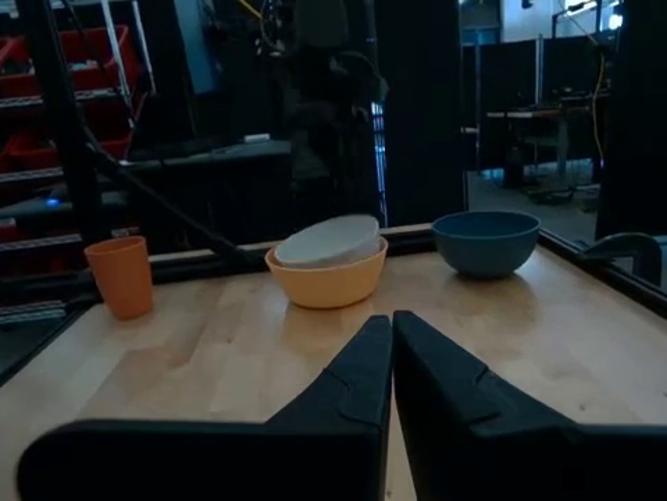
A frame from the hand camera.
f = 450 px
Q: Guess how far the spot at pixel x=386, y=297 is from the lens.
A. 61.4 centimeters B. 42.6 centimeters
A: A. 61.4 centimeters
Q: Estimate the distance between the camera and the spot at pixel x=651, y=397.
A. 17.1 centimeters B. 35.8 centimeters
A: B. 35.8 centimeters
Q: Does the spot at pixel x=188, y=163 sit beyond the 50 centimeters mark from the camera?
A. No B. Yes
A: B. Yes
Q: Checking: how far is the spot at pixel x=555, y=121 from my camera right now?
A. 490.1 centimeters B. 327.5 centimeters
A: A. 490.1 centimeters
